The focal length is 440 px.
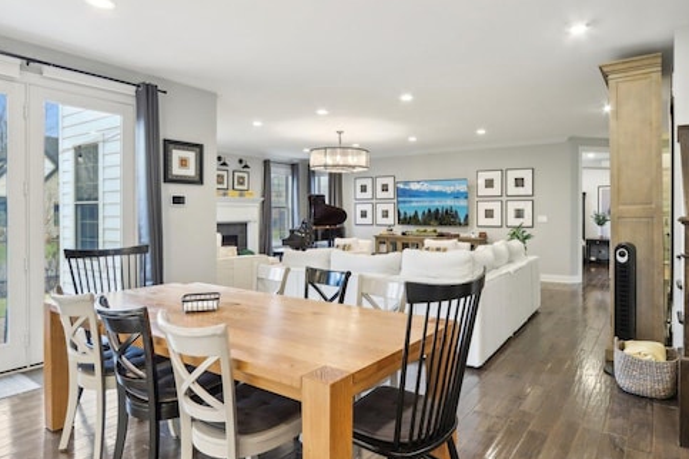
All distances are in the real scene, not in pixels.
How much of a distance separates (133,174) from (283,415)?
347 cm

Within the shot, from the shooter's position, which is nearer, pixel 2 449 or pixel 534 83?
pixel 2 449

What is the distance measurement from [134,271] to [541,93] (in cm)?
473

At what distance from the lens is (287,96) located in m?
5.22

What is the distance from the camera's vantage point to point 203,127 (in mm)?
5063

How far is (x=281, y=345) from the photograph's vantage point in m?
1.86

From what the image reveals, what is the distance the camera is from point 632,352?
10.3 ft

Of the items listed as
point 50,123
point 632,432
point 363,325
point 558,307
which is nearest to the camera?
point 363,325

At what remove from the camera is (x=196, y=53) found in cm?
387

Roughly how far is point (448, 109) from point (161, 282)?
4018 millimetres

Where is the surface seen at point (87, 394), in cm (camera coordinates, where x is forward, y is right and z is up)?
(343, -185, -119)

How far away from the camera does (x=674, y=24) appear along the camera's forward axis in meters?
2.95

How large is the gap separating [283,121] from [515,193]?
4.67 metres

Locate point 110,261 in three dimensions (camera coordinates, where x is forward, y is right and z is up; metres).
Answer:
(4.61, -2.31, -0.31)

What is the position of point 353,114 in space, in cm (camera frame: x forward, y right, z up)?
(613, 13, 163)

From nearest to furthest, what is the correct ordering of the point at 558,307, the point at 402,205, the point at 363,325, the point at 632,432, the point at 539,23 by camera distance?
the point at 363,325 → the point at 632,432 → the point at 539,23 → the point at 558,307 → the point at 402,205

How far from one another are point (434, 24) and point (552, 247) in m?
6.05

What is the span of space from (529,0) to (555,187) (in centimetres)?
586

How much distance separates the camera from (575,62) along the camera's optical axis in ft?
12.4

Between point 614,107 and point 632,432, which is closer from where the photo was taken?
point 632,432

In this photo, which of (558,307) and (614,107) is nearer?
(614,107)

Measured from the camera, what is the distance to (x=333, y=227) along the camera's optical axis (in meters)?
10.4

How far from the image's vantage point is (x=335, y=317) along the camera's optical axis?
91.4 inches
